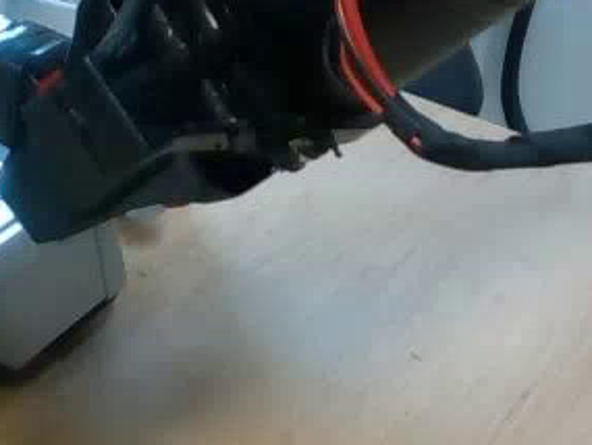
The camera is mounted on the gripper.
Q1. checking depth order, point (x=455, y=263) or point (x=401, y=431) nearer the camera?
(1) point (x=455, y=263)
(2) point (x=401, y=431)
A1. (2)

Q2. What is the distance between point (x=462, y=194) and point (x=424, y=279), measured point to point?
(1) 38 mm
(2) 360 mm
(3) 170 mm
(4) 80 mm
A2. (4)

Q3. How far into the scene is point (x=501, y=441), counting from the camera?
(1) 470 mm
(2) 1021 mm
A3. (1)

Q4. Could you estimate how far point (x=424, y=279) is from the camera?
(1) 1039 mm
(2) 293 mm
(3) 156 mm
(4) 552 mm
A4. (4)

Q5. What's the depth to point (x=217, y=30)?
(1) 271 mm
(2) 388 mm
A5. (1)

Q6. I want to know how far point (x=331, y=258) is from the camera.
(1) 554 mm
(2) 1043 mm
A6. (1)

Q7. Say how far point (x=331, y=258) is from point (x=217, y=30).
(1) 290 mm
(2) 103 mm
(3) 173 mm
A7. (1)

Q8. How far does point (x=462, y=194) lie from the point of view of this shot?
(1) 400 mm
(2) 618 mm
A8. (2)

